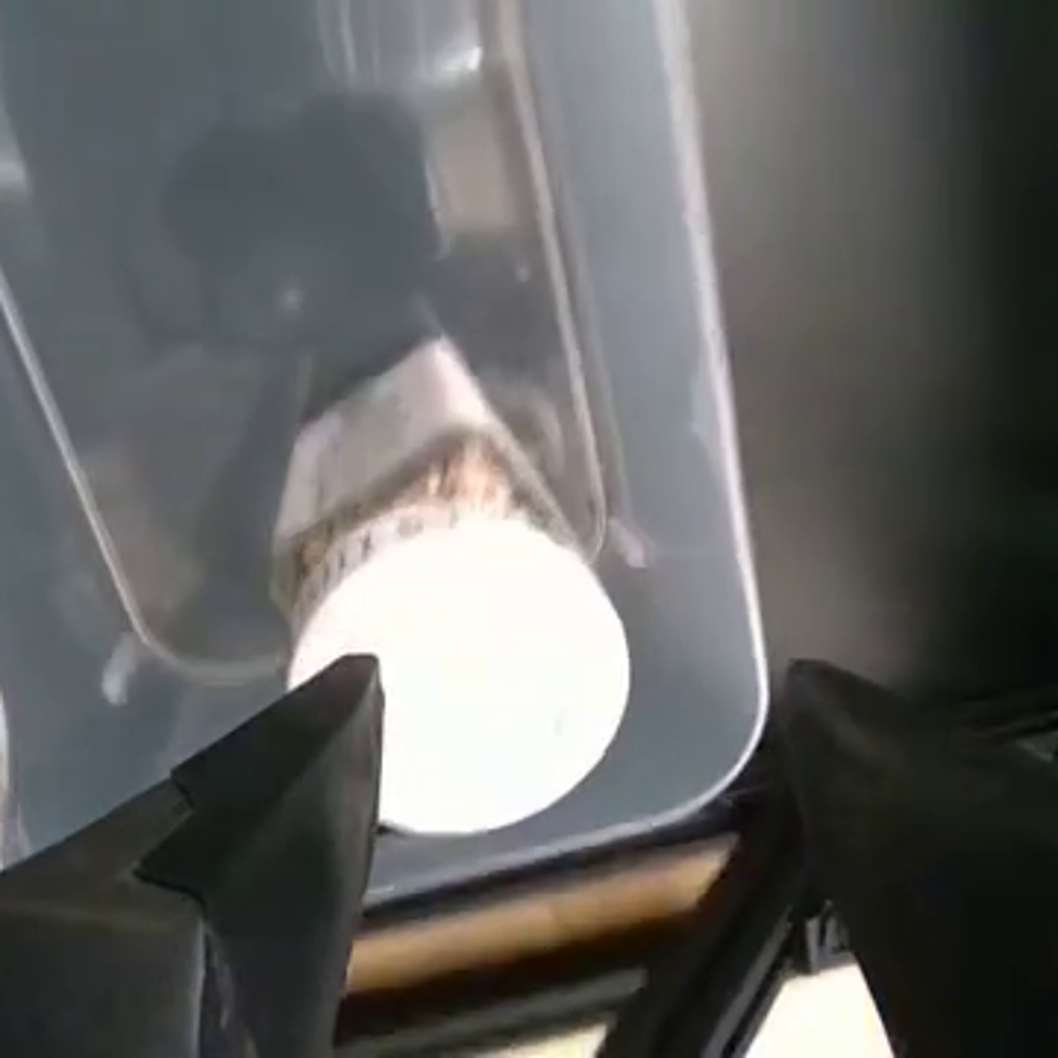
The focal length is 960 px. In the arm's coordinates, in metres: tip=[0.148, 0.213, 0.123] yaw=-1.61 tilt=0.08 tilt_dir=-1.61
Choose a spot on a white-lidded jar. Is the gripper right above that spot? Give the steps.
White-lidded jar: at (442, 636)
Spot straight below the gripper: (539, 566)
Error right in the picture ≈ -0.015 m
Error up in the picture ≈ -0.009 m
Picture right, in the arm's axes = (cos(yaw), sin(yaw)) = (cos(-1.61), sin(-1.61)) = (-0.039, -0.999)
Picture up, in the arm's axes = (-sin(yaw), cos(yaw)) = (0.999, -0.039)
Move = error right * picture right + error up * picture up = -0.015 * (-0.039, -0.999) + (-0.009) * (0.999, -0.039) = (-0.008, 0.015) m
Target = tip + move = (0.148, 0.213) + (-0.008, 0.015) = (0.140, 0.228) m
Length of the move = sqrt((-0.008)^2 + 0.015^2) = 0.017 m
Lined up (within 0.02 m)? 0.017 < 0.02, so yes
